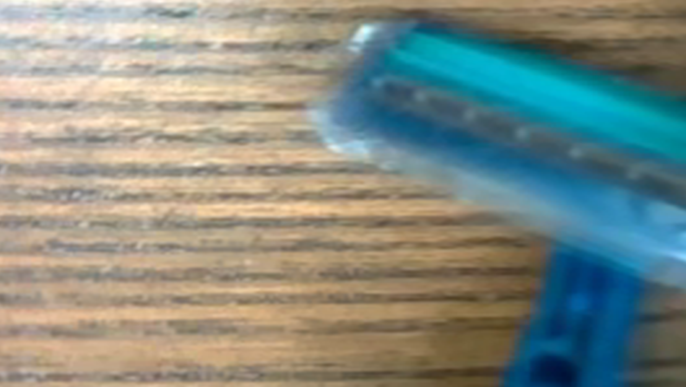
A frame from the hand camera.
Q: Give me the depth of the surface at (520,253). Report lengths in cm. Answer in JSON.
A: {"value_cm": 8.3}
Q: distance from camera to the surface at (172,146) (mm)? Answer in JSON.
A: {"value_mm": 84}
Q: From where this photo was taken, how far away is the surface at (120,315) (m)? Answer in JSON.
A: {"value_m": 0.093}
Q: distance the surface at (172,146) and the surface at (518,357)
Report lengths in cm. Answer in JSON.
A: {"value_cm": 4.0}
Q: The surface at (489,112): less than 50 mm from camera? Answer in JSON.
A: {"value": false}
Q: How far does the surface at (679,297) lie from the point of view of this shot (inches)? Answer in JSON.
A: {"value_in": 3.3}
